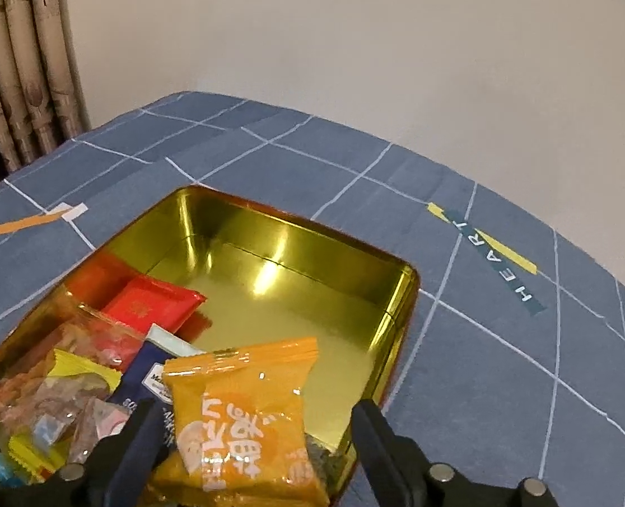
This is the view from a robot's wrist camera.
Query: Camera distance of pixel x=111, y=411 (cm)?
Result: Pixel x=111, y=411 has a depth from the camera of 9.6 centimeters.
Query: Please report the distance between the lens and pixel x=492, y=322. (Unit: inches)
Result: From where the picture was taken, pixel x=492, y=322 is about 9.6 inches away.
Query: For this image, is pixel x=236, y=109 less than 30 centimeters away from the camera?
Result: no
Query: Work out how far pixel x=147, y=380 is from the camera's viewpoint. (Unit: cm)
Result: The range from the camera to pixel x=147, y=380 is 13.5 centimeters.
